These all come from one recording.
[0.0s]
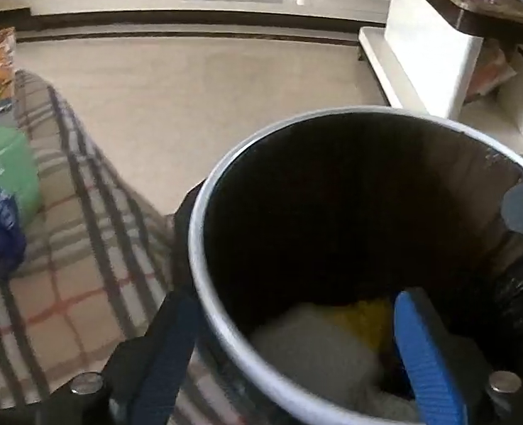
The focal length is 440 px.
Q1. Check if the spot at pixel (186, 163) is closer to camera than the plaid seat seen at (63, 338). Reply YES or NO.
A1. NO.

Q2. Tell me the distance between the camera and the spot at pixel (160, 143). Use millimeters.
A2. 1122 mm or so.

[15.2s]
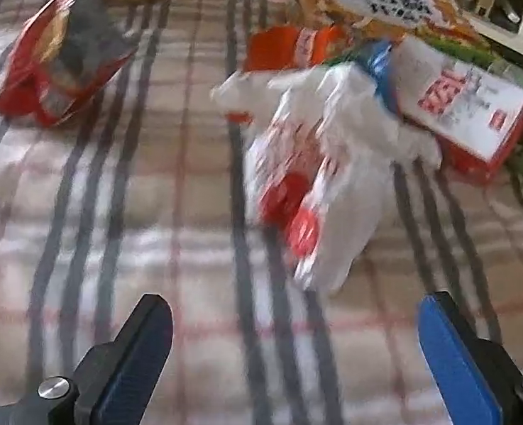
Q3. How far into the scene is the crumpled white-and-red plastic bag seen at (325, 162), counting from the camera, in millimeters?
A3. 146 mm or so.

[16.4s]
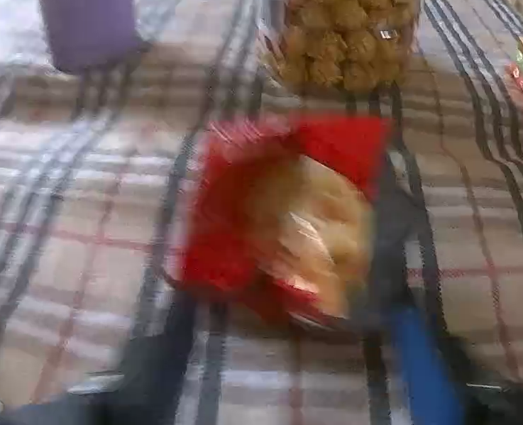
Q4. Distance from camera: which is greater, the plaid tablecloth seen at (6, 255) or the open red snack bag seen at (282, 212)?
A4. The plaid tablecloth, it's more distant.

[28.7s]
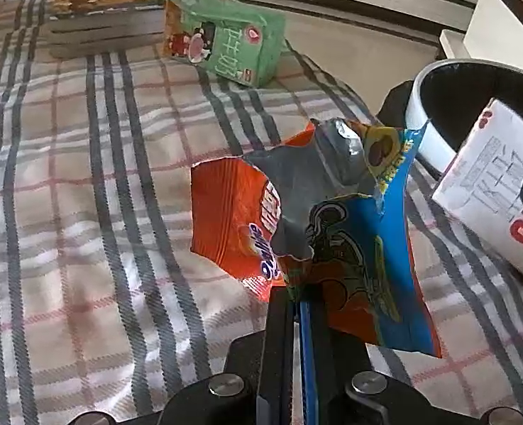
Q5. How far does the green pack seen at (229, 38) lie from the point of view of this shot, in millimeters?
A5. Roughly 277 mm.

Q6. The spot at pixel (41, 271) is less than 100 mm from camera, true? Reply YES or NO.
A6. NO.

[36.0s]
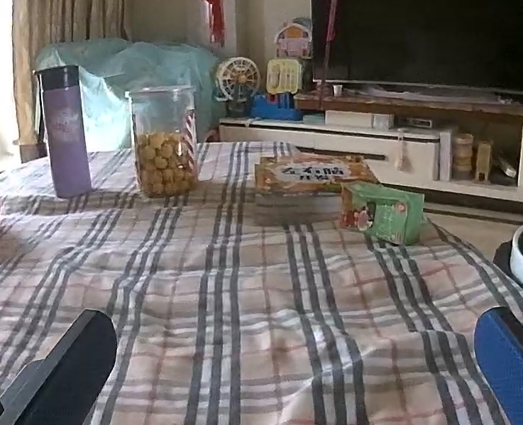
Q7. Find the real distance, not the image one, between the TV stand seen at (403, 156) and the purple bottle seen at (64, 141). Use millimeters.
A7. They're about 1520 mm apart.

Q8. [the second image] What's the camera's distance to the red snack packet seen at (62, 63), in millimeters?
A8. 179 mm from the camera.

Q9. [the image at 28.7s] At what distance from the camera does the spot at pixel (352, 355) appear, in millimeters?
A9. The spot at pixel (352, 355) sits about 90 mm away.

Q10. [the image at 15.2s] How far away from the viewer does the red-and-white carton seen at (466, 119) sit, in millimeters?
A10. I'd estimate 194 mm.

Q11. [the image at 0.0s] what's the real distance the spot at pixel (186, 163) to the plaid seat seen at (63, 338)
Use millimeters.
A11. About 924 mm.

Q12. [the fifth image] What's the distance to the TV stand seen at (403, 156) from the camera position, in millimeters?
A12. I'd say 1806 mm.

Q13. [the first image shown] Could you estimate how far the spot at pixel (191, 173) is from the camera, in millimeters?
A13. Looks like 1054 mm.

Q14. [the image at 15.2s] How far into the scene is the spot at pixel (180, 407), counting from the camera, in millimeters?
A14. Roughly 132 mm from the viewpoint.

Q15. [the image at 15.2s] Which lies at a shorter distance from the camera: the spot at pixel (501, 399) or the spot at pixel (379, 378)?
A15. The spot at pixel (501, 399).

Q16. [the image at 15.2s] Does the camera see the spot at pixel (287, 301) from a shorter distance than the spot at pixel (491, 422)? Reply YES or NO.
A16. NO.

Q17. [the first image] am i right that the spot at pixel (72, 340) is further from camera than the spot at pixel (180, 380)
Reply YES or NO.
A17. YES.

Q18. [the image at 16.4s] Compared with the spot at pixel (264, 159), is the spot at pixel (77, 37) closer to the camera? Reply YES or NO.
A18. NO.

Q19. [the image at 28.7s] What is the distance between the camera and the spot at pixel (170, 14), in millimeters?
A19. The spot at pixel (170, 14) sits about 287 mm away.

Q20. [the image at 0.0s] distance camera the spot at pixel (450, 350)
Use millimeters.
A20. Its depth is about 86 mm.

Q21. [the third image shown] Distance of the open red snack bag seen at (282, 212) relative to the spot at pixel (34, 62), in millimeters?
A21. About 186 mm, straight-line.

